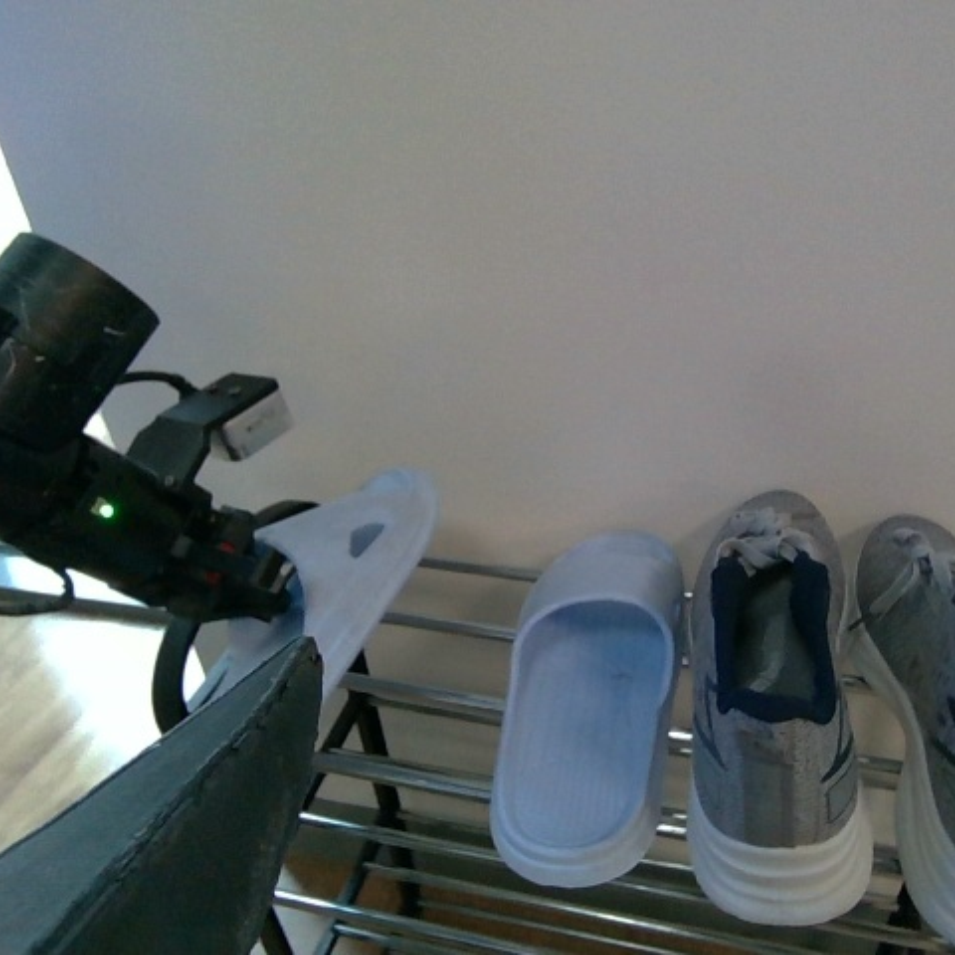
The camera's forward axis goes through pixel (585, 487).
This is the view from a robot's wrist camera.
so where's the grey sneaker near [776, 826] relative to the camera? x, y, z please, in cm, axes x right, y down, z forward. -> (7.7, 13.7, 31.8)
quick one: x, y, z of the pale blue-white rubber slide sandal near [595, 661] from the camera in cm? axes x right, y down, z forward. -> (0.6, 10.3, 46.6)
